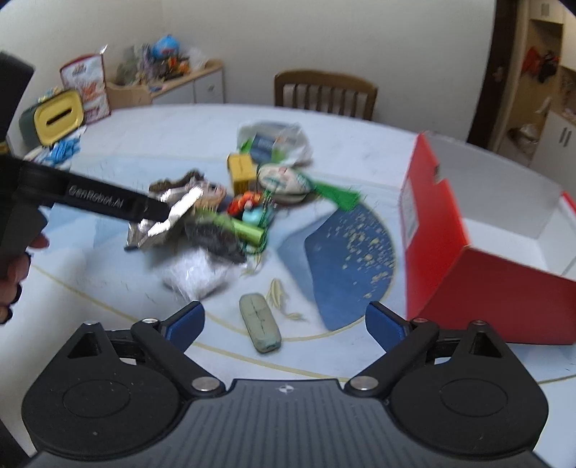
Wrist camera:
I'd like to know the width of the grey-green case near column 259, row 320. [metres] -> I'd put it at 0.023 m.
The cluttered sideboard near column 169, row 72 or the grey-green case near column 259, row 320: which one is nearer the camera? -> Pretty sure it's the grey-green case.
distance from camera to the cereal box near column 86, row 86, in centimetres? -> About 55.6 cm from the camera.
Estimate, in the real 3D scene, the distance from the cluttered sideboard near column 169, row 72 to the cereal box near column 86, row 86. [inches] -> I get 18.6 in.
